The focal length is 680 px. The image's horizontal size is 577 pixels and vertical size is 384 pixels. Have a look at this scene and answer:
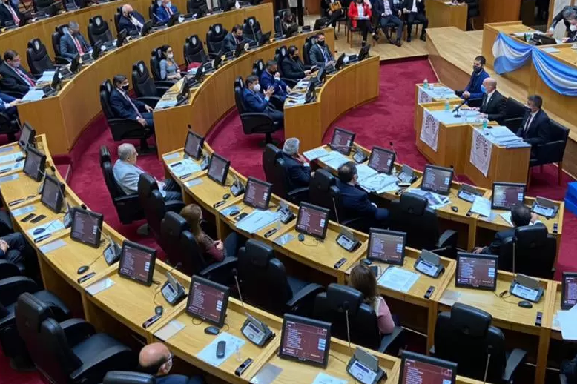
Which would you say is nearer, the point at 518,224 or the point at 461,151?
the point at 518,224

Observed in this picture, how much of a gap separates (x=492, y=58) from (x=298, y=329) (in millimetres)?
9626

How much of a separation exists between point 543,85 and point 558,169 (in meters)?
1.83

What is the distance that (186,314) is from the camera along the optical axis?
5.30 metres

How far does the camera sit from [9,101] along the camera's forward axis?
1004cm

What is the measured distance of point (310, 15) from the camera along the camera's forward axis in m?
20.1

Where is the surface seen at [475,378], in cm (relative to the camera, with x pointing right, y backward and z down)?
(136, -497, 135)

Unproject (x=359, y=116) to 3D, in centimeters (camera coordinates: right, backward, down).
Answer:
(128, -1222, -138)

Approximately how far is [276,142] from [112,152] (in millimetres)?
2530

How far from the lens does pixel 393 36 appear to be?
54.9 ft

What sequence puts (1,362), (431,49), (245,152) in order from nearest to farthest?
1. (1,362)
2. (245,152)
3. (431,49)

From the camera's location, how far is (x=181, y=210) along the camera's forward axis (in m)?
6.85

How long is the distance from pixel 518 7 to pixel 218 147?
8.71m

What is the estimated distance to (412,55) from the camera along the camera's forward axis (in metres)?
15.5

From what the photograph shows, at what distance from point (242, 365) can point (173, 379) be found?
0.47 metres

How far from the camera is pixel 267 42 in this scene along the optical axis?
1327 centimetres

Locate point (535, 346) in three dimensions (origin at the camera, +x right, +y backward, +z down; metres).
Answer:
(1.97, -5.41, 1.23)

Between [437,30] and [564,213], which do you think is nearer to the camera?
[564,213]

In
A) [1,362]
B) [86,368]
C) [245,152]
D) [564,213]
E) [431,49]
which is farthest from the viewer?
[431,49]

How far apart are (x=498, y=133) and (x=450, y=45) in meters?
6.18

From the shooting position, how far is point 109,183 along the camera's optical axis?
25.1 feet

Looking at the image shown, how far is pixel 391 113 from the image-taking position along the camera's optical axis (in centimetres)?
1232

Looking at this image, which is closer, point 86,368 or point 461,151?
point 86,368
